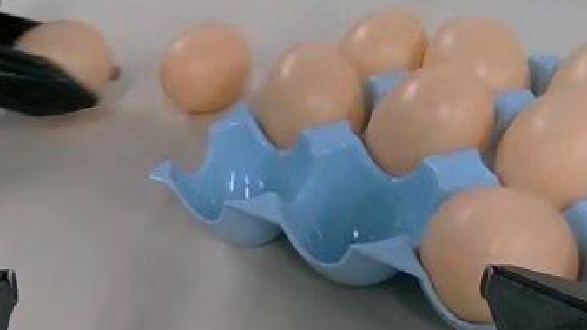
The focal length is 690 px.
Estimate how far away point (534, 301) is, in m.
0.091
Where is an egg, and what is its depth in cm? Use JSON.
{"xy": [483, 228], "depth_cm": 19.4}
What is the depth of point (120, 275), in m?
0.253
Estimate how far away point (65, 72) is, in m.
0.328
